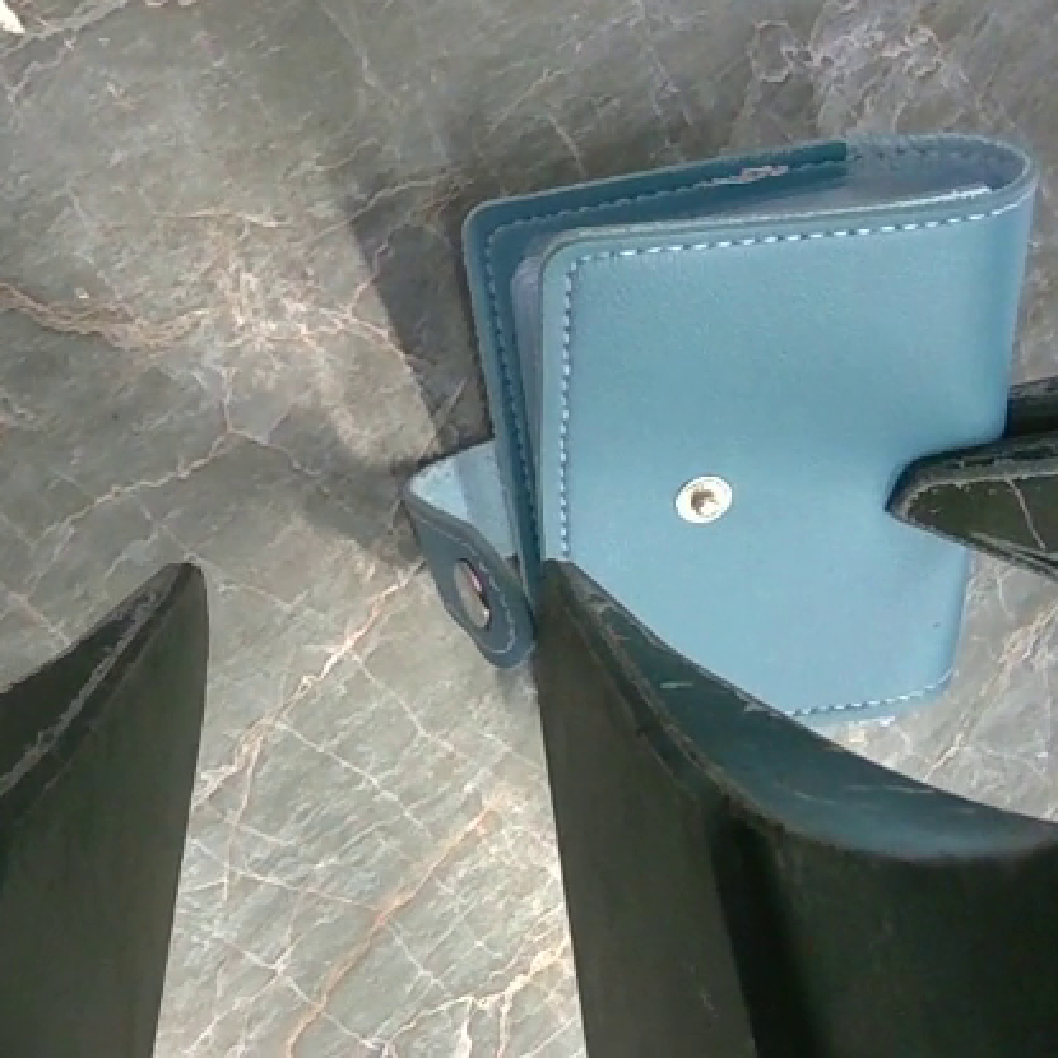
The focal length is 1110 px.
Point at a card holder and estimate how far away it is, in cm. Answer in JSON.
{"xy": [743, 307], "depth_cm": 15.2}
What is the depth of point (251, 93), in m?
0.158
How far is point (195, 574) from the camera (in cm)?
13.9
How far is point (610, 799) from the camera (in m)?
0.098
